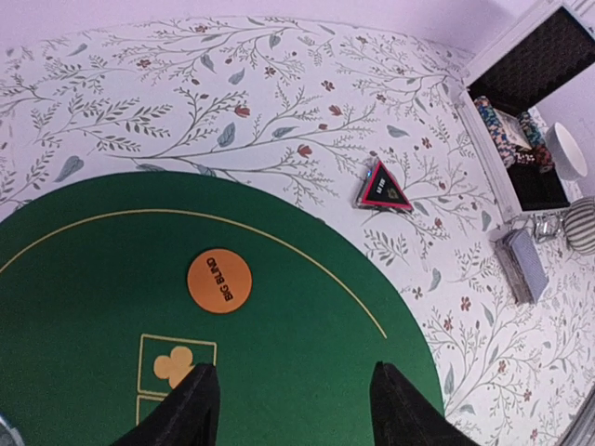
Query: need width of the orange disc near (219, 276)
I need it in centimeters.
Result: 4.9 centimeters
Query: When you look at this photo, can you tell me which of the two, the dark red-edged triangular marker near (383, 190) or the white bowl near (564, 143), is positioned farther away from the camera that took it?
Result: the white bowl
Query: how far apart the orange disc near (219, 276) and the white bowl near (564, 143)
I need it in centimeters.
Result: 61.9 centimeters
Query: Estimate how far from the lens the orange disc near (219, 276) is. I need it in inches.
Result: 9.1 inches
